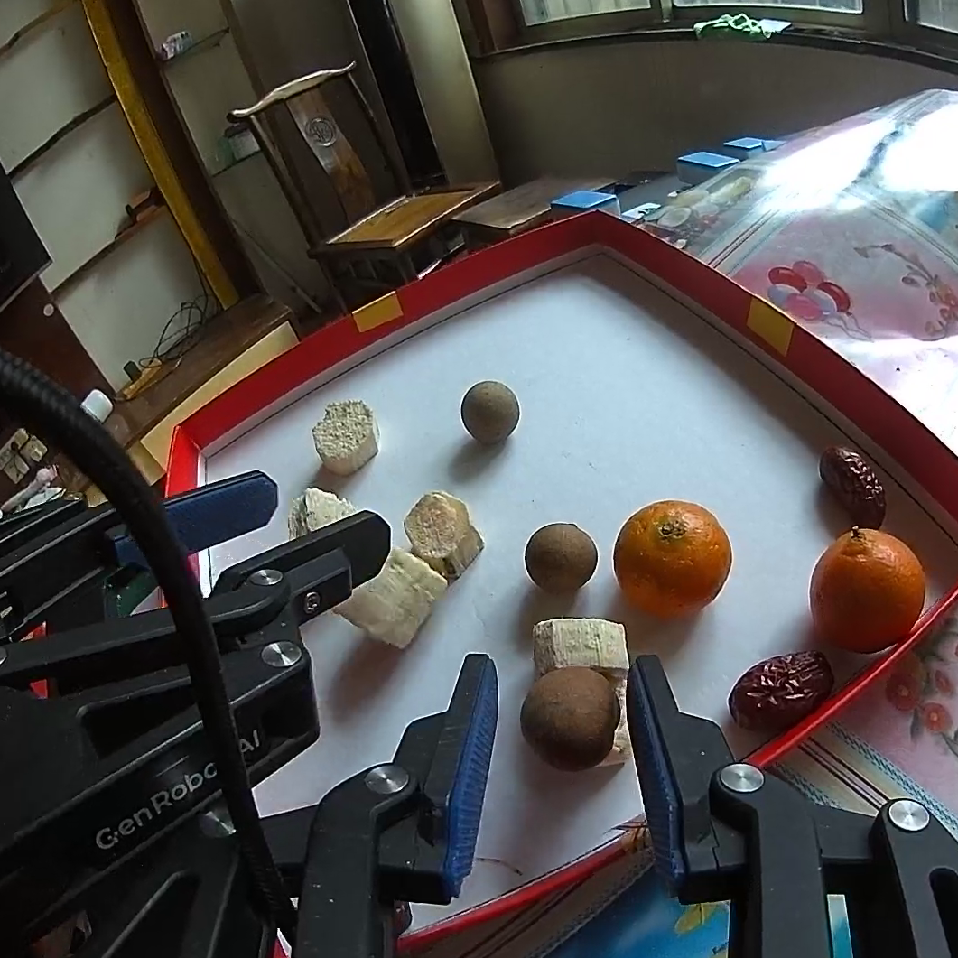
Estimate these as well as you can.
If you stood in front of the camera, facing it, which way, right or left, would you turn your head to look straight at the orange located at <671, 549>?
left
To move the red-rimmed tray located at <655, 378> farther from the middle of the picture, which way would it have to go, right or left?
right
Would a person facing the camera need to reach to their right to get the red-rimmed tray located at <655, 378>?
no
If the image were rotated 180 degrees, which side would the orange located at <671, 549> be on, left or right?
left
